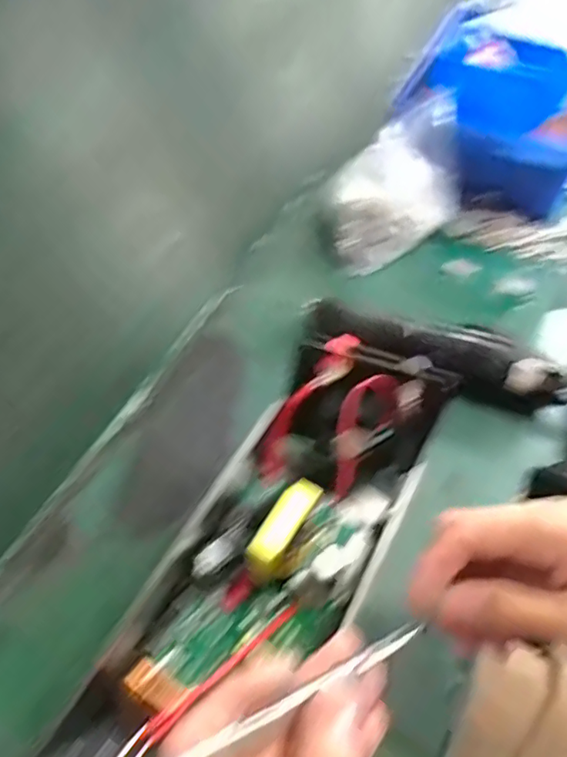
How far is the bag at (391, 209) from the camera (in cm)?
51.6
